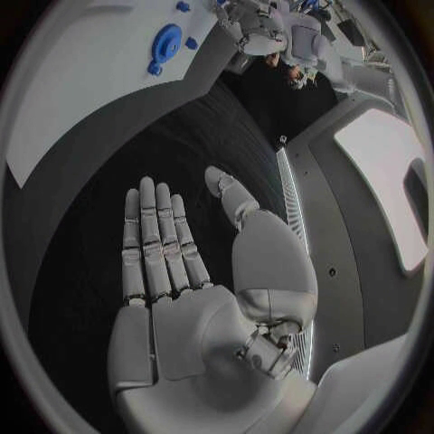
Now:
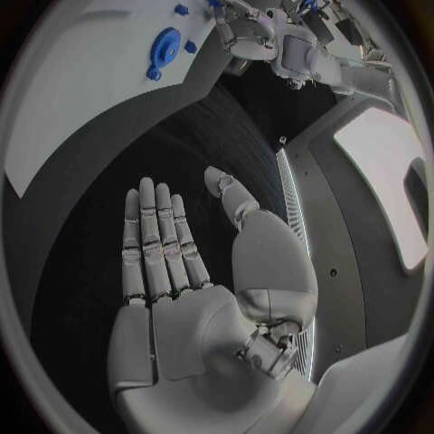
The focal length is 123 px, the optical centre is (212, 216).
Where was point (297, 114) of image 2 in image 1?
[297, 114]
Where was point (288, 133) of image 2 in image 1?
[289, 132]
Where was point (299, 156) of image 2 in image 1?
[299, 156]
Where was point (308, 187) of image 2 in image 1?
[308, 187]
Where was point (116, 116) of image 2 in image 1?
[115, 110]
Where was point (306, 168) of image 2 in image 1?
[307, 168]
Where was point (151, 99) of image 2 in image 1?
[151, 95]
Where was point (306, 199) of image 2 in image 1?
[306, 199]
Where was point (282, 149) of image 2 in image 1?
[282, 148]
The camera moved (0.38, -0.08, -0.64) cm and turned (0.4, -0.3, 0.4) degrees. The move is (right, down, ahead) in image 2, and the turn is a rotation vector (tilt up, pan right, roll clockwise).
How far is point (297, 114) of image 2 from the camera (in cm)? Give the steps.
Match in image 1: (297, 114)
Lens distortion: too large to triangulate
Estimated depth ≈ 191.3 cm
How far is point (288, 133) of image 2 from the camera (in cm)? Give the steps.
Match in image 1: (289, 132)
Lens distortion: too large to triangulate
Estimated depth ≈ 233.4 cm
